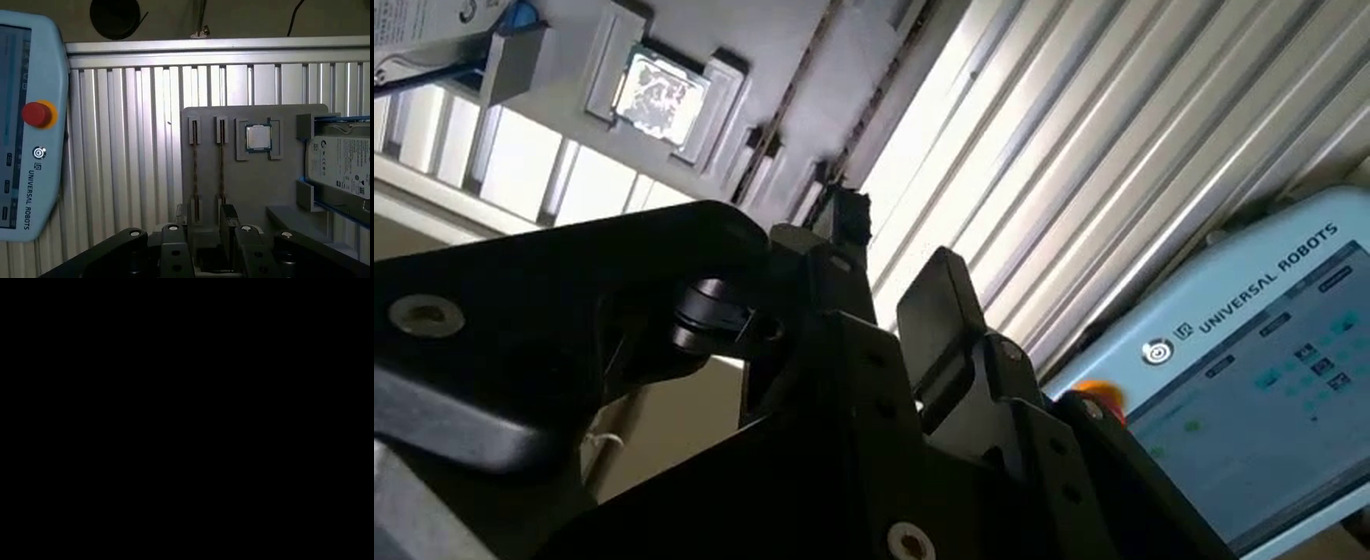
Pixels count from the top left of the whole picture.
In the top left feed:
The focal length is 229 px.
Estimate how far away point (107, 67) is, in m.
0.321
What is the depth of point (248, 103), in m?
0.324
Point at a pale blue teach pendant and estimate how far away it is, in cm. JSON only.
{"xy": [34, 145], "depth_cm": 29.0}
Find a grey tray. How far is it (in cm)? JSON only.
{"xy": [260, 192], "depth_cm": 32.5}
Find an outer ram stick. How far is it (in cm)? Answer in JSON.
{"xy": [195, 170], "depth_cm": 32.0}
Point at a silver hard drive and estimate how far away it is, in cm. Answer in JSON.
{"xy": [341, 163], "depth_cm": 24.8}
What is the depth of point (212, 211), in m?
0.325
